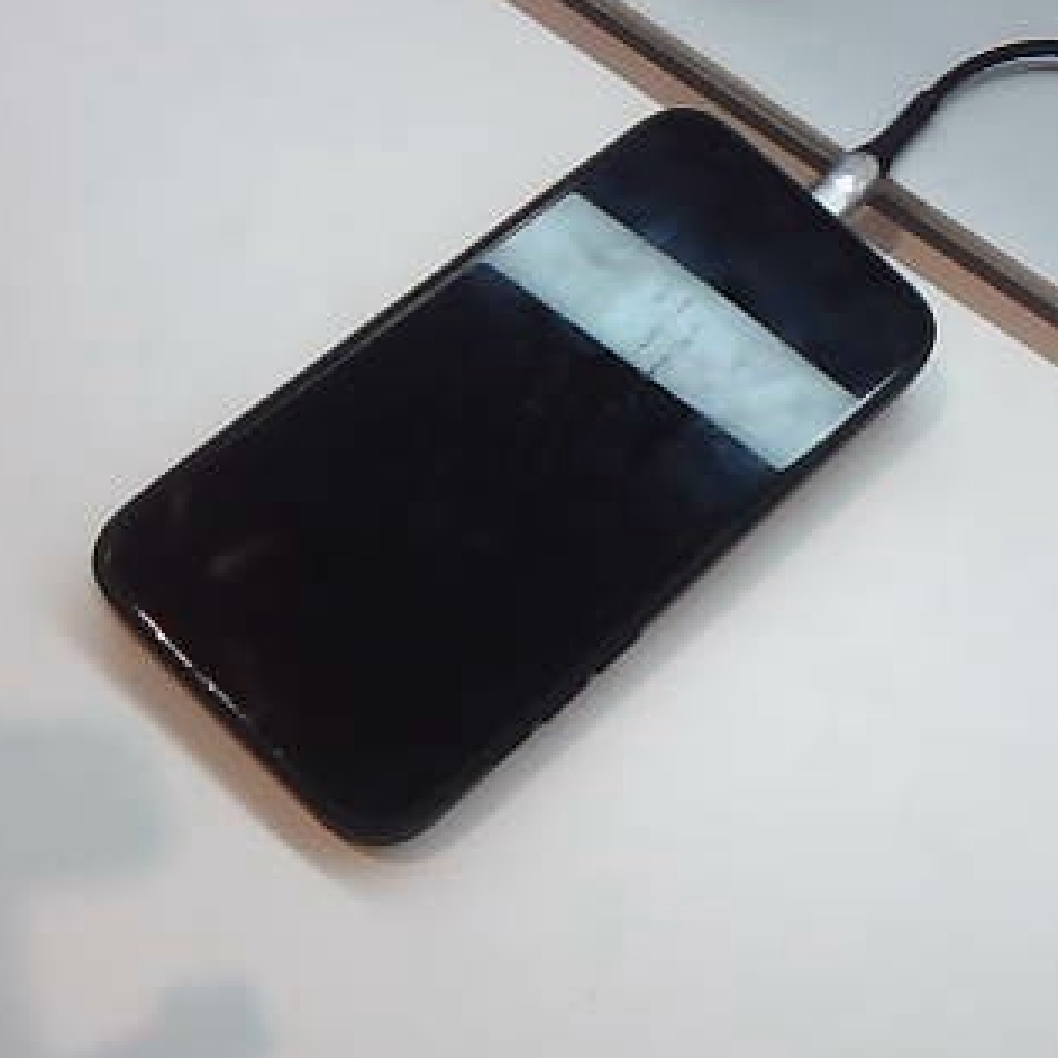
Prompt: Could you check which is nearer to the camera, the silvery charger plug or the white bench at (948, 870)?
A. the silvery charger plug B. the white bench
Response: B

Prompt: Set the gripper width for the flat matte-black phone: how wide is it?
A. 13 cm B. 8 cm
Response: B

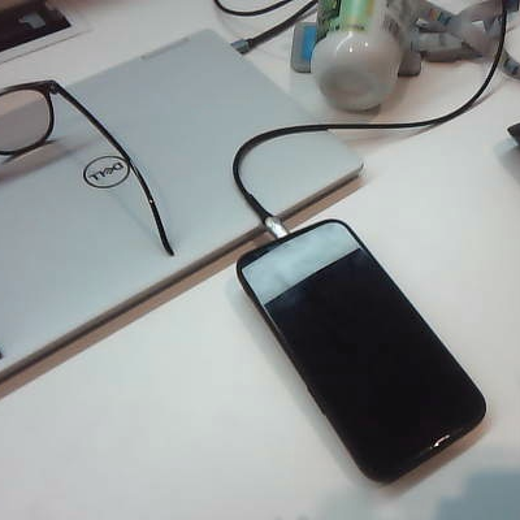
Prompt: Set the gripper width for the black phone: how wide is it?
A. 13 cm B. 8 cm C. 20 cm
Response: B

